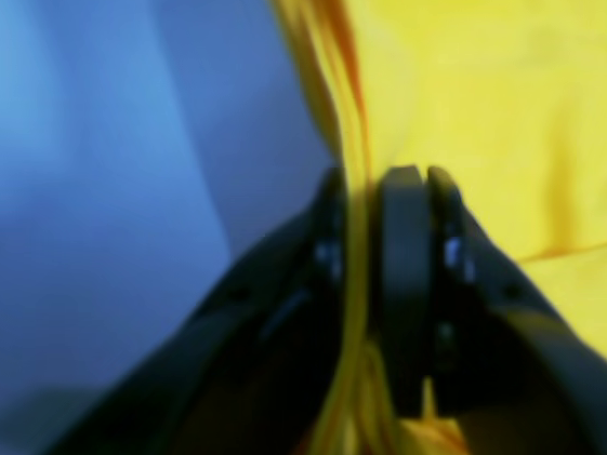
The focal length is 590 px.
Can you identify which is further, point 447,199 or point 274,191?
point 274,191

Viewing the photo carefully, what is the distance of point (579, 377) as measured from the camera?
65 mm

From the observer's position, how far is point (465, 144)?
146 millimetres

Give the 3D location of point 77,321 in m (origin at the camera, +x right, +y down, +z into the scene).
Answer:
(-0.061, 0.026, 0.171)

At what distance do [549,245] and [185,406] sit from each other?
0.360 ft

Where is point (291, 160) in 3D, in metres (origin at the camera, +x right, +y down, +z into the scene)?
(-0.003, -0.019, 0.164)

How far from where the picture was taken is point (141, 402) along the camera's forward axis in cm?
6.7

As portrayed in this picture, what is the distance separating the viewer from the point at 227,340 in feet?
0.25

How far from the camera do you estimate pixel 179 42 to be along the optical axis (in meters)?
0.17

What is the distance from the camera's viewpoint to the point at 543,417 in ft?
0.22

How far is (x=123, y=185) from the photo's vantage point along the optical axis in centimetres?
17.1

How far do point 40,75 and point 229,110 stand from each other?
0.177 ft

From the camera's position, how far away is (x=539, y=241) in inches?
5.67

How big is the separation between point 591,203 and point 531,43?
4.5 centimetres

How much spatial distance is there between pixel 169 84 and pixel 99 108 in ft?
0.07

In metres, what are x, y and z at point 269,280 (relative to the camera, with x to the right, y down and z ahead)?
(-0.005, 0.008, 0.089)

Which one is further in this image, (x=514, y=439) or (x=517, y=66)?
(x=517, y=66)

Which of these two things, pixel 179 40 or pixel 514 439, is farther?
pixel 179 40

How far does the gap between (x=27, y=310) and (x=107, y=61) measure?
0.07 meters

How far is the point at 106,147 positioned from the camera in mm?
172
